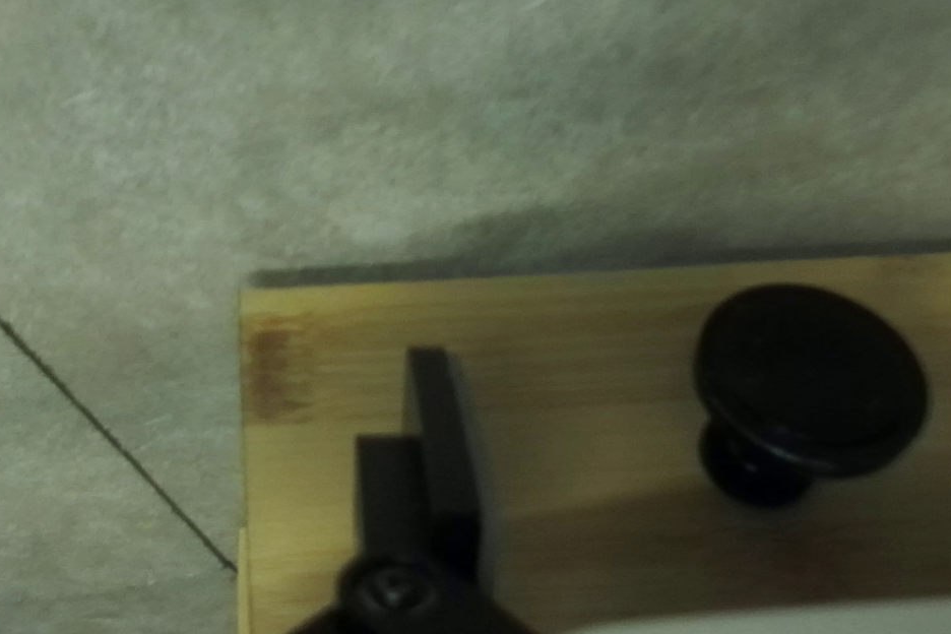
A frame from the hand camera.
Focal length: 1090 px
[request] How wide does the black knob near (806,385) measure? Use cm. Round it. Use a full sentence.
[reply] The black knob near (806,385) is roughly 3 cm across.
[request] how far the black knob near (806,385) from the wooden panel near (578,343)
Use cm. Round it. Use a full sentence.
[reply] The Euclidean distance from the black knob near (806,385) to the wooden panel near (578,343) measures 4 cm.
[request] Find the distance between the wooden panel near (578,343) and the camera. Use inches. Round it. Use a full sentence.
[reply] The wooden panel near (578,343) sits 7 in from the camera.
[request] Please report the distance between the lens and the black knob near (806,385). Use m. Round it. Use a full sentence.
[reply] The black knob near (806,385) has a depth from the camera of 0.15 m.
